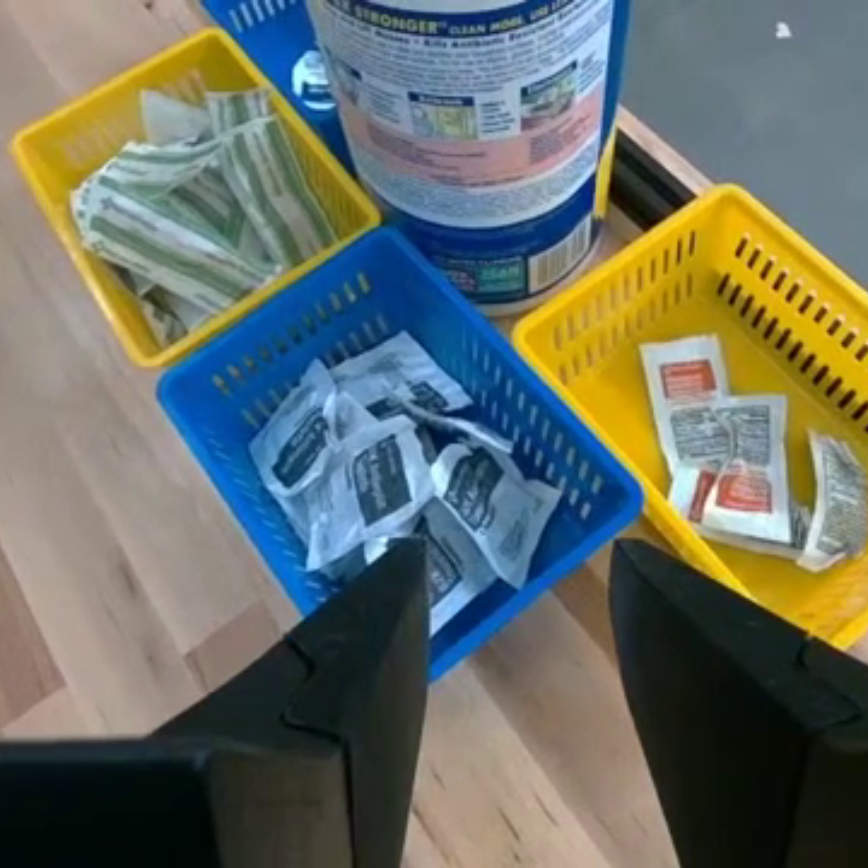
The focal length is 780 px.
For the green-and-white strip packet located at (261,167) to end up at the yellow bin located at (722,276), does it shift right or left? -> Right
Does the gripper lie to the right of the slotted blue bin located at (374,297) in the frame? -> Yes
